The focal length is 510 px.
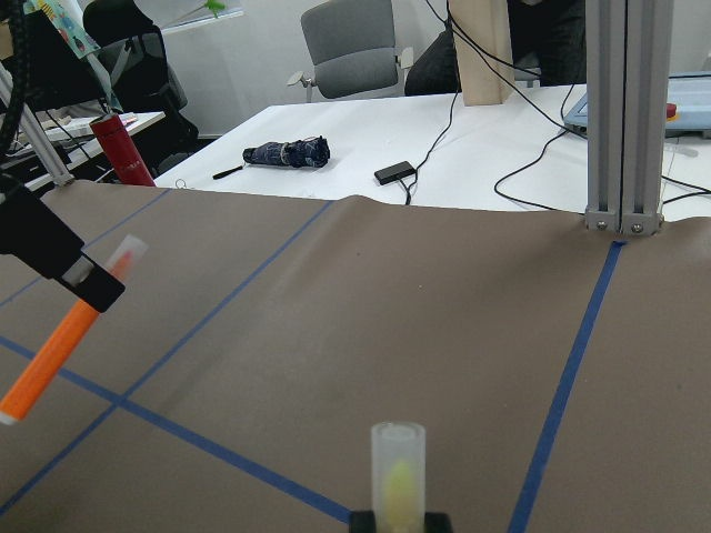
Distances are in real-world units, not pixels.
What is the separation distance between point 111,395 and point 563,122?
88.3cm

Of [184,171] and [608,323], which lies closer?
[608,323]

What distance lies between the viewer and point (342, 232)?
68.9 cm

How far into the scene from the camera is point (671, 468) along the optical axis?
331 millimetres

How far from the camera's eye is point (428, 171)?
1005 millimetres

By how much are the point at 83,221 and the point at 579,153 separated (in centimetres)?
93.1

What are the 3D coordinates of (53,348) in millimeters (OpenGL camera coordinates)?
(-184, -51, -312)

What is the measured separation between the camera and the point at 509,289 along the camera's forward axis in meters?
0.510

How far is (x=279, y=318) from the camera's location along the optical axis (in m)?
0.574

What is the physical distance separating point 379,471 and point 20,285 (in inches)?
34.49

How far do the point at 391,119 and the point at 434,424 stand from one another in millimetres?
1014

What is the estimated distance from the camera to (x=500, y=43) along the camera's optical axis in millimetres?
1127

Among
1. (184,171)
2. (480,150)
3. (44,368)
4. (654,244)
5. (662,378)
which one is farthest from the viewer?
(184,171)

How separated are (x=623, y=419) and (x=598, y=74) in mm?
290

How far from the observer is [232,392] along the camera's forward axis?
1.633 feet

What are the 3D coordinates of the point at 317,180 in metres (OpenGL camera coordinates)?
(-0.083, 0.183, -1.110)

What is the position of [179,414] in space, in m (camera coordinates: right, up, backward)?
(-0.170, -0.145, -0.493)

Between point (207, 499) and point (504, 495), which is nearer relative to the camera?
point (504, 495)

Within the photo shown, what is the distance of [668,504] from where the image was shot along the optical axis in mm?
314

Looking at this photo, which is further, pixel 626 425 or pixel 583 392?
pixel 583 392

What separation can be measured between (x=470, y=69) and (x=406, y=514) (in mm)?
1171

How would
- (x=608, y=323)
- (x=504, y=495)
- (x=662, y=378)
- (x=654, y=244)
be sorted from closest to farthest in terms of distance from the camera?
(x=504, y=495) → (x=662, y=378) → (x=608, y=323) → (x=654, y=244)

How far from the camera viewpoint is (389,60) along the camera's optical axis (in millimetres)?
2392
